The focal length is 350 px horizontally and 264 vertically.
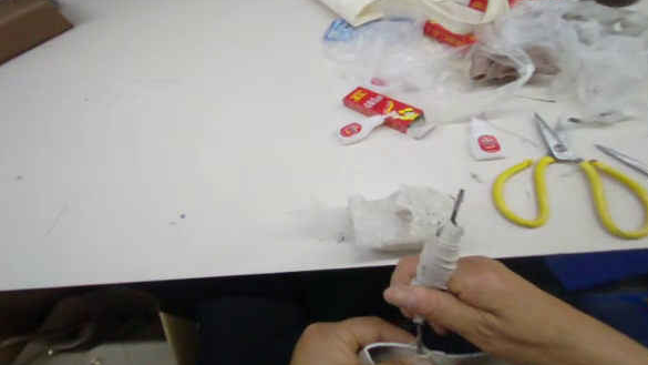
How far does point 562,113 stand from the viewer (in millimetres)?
418

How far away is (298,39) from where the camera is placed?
556mm

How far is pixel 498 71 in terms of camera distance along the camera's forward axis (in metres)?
0.419

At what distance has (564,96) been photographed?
42.6 cm

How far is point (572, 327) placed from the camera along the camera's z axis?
0.799 ft

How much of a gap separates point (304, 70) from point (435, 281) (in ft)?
1.384

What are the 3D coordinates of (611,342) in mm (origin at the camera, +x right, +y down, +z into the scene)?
(165, 116, 247)

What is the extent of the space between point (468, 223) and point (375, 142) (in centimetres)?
15.3

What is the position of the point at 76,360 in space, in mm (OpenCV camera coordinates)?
(-542, 495, 862)

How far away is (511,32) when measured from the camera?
1.316 feet

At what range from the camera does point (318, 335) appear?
28.8cm

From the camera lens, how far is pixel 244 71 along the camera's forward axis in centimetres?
54.6

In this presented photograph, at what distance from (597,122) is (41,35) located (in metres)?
1.076

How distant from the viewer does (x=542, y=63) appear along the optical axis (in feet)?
1.362

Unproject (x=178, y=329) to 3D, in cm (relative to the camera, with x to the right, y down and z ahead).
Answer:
(-20.9, 26.5, 55.9)
